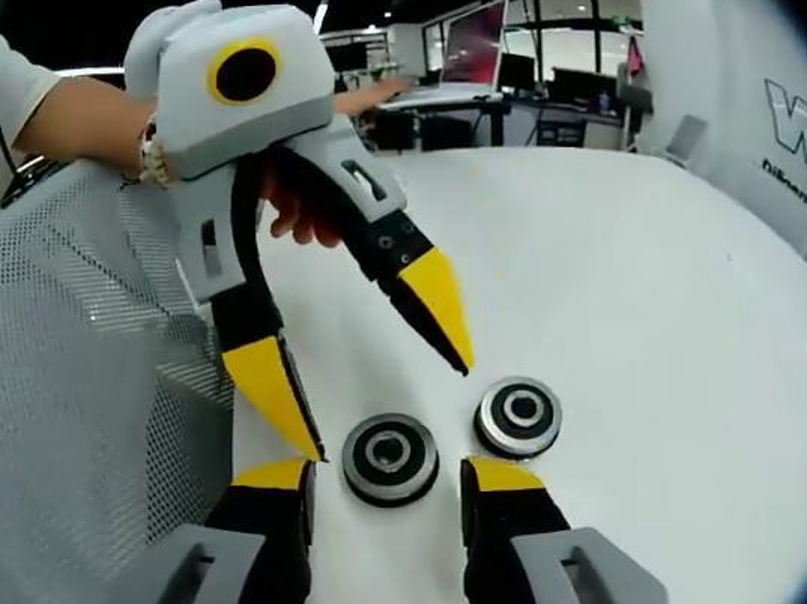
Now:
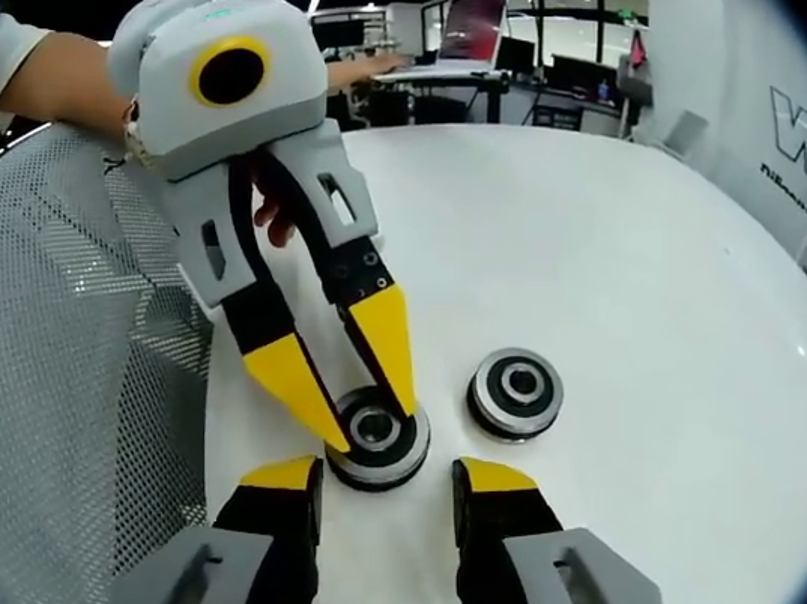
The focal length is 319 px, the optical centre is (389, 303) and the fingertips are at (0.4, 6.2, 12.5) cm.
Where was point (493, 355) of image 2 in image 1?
[497, 383]
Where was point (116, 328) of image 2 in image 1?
[136, 358]
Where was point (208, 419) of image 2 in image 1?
[234, 448]
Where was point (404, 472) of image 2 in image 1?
[415, 489]
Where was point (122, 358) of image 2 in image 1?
[146, 387]
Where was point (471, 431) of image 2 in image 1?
[477, 453]
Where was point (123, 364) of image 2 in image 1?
[147, 393]
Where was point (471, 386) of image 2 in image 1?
[476, 413]
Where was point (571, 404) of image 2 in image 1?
[571, 424]
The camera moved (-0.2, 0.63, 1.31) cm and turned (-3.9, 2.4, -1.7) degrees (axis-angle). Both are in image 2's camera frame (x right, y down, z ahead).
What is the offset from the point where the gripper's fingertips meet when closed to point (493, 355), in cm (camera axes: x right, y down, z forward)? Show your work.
Match in image 1: (497, 383)
Lens distortion: too large to triangulate
Depth ≈ 13.9 cm
Right of the camera ≈ 4.8 cm
Down from the camera ≈ 2.4 cm
From the fingertips = (right, down, depth) − fingertips = (4.8, 2.4, 13.9) − (0.4, 6.2, 12.5) = (4.4, -3.8, 1.4) cm
If I closed now, would that point be between the fingertips? no
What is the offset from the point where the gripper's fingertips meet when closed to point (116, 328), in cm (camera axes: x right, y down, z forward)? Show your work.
Match in image 1: (136, 358)
Lens distortion: too large to triangulate
Depth ≈ 14.7 cm
Right of the camera ≈ -17.3 cm
Down from the camera ≈ 1.5 cm
From the fingertips = (right, down, depth) − fingertips = (-17.3, 1.5, 14.7) − (0.4, 6.2, 12.5) = (-17.7, -4.7, 2.2) cm
If I closed now, would that point be between the fingertips? no
